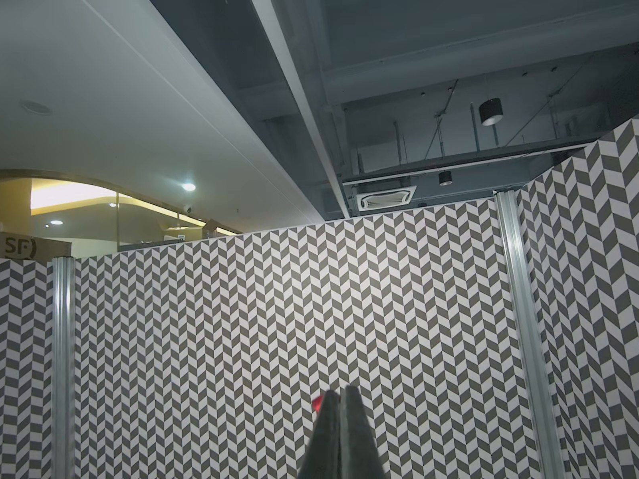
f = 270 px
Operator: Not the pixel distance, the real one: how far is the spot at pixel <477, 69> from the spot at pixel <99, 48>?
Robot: 233.9 cm
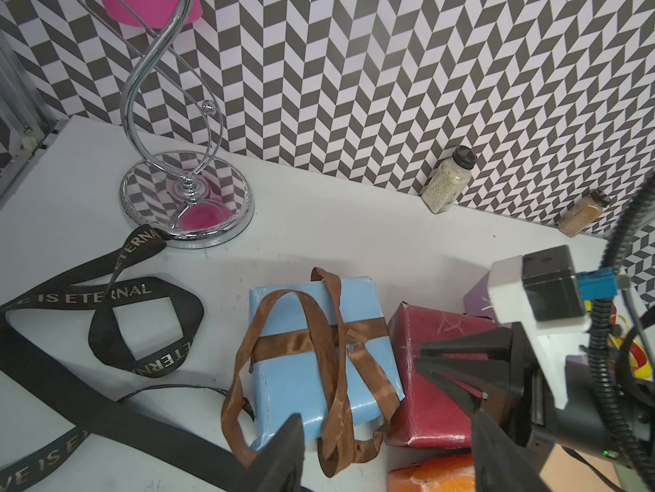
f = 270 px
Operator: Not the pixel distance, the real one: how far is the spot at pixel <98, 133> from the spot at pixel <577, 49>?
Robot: 71.2 cm
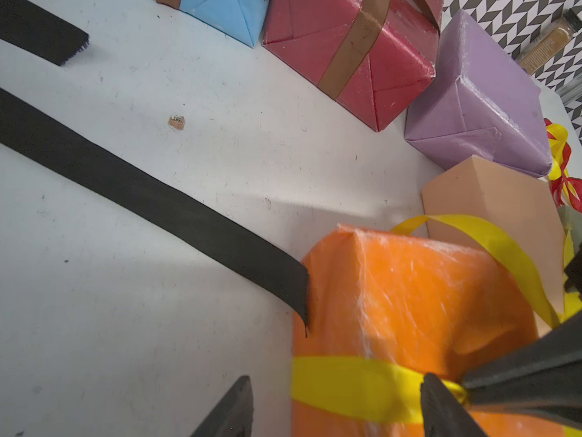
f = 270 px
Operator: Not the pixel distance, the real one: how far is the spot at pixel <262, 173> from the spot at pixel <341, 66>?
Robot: 11.5 cm
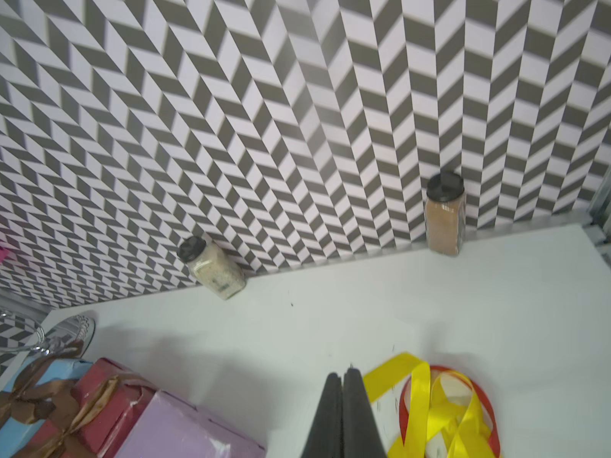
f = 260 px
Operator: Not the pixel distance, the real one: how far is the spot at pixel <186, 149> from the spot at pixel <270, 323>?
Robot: 26.4 cm
